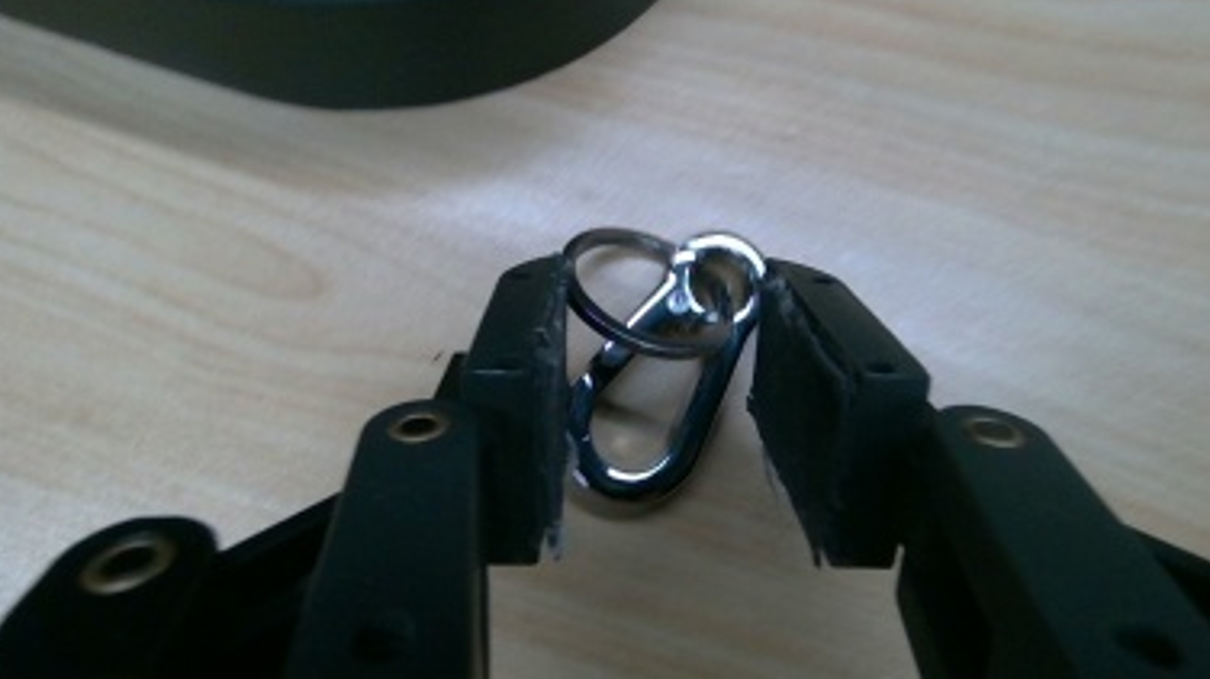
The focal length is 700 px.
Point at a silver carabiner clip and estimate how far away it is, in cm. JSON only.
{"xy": [716, 326], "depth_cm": 10.0}
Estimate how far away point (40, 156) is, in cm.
12.7
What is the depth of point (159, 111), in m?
0.131
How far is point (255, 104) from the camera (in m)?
0.132
